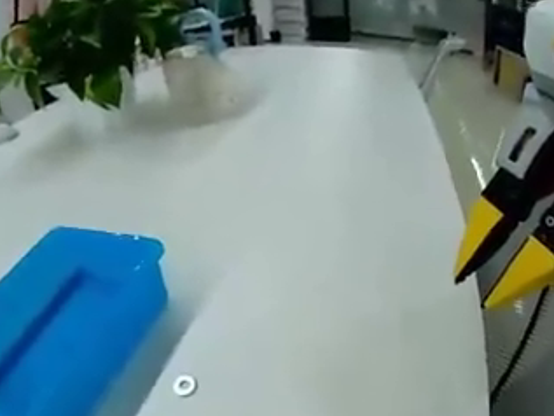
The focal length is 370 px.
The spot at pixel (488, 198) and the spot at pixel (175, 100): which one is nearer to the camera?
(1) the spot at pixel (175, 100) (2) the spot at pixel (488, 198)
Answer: 2
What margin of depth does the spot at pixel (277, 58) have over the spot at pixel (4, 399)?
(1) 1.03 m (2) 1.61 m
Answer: 1
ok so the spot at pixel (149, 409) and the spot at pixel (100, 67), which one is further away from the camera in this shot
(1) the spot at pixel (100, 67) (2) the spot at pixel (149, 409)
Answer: 1
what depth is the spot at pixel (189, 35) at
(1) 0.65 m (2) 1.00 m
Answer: 1
